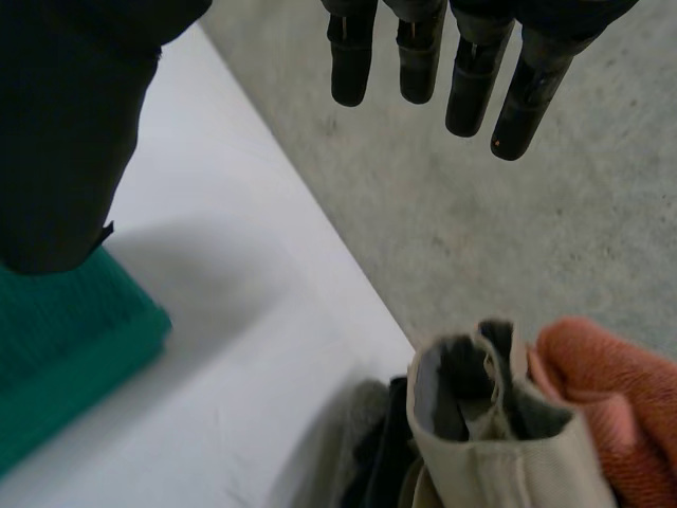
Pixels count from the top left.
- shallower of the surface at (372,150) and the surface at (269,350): surface at (269,350)
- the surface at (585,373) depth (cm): 18.1
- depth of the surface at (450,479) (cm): 13.8
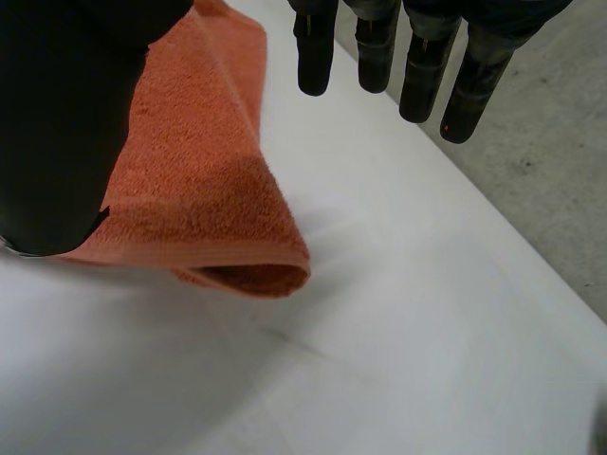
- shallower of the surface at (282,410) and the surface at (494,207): surface at (282,410)
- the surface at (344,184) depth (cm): 35.5
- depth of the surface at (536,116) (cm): 53.8
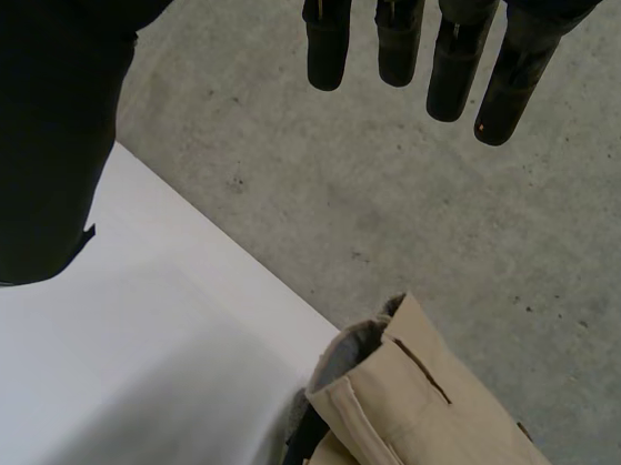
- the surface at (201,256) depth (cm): 55.9
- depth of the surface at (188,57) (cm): 63.2
